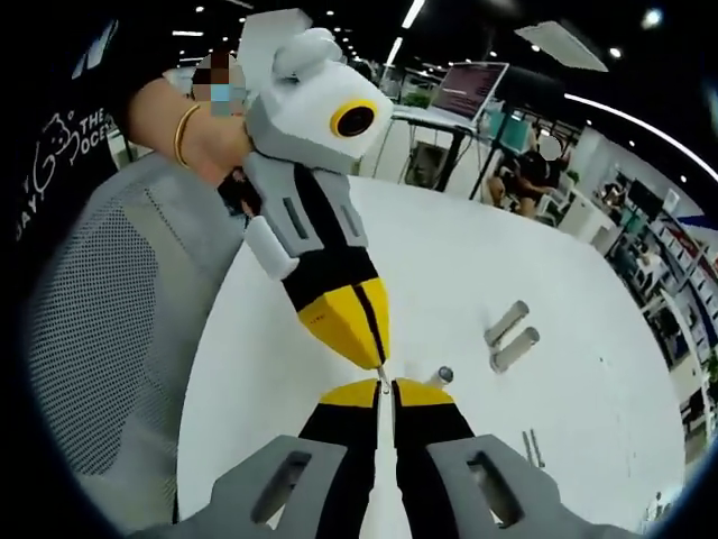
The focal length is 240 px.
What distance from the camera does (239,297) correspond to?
231 mm

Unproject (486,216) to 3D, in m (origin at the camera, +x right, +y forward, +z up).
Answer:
(0.274, 0.523, 0.142)

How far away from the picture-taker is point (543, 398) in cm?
20.3

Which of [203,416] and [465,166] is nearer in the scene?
[203,416]

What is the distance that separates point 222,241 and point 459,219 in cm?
43.4

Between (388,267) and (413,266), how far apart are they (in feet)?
0.121

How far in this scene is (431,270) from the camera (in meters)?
0.327

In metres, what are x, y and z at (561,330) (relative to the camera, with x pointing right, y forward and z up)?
(0.307, 0.292, -0.092)

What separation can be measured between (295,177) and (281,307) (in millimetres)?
156

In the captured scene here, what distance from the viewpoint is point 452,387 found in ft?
0.676

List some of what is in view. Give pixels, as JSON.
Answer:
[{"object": "thin cotter pin", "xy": [385, 378]}, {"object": "office chair", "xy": [101, 337]}]

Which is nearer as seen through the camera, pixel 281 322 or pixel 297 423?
pixel 297 423

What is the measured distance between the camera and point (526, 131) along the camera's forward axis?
1223 millimetres

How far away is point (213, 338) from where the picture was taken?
0.620ft

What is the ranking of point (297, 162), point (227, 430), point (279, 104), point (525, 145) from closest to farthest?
point (279, 104) < point (297, 162) < point (227, 430) < point (525, 145)

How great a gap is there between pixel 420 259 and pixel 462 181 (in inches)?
75.39

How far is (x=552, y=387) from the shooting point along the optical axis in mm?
213

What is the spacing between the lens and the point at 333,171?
0.137 meters
